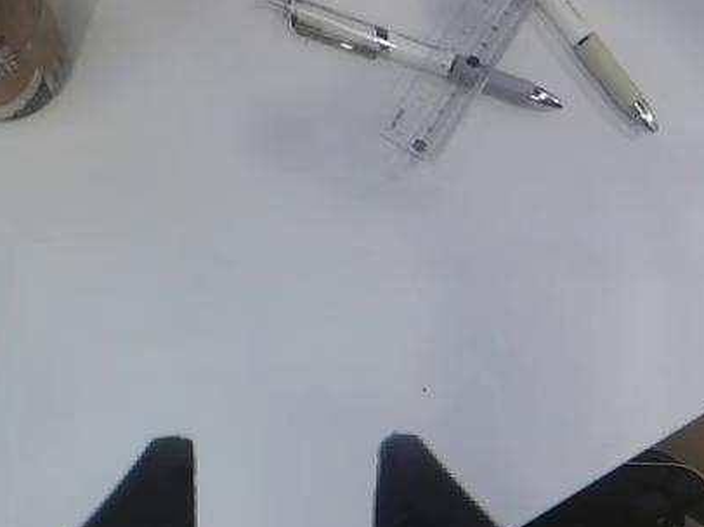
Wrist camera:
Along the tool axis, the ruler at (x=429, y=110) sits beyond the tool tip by 30.6 centimeters.
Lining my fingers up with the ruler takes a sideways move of 7.1 centimeters right.
